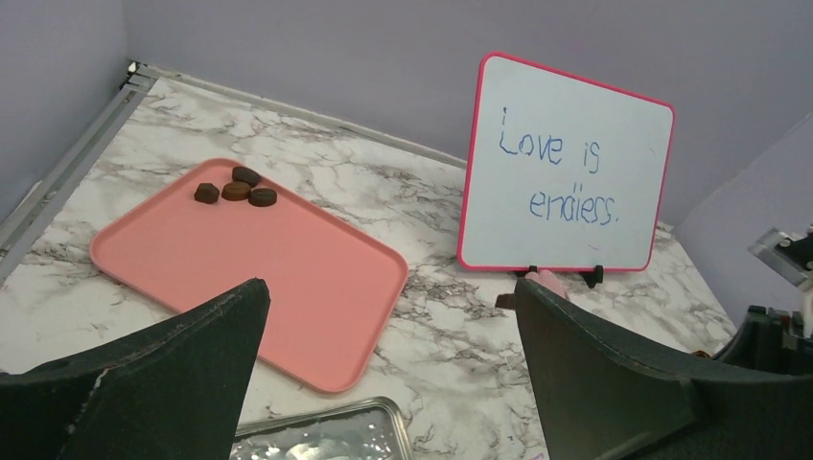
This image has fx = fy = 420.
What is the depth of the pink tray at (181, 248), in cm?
48.0
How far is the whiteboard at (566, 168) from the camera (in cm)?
64.3
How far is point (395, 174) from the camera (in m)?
0.704
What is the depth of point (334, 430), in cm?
39.4
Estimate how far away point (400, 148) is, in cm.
76.7
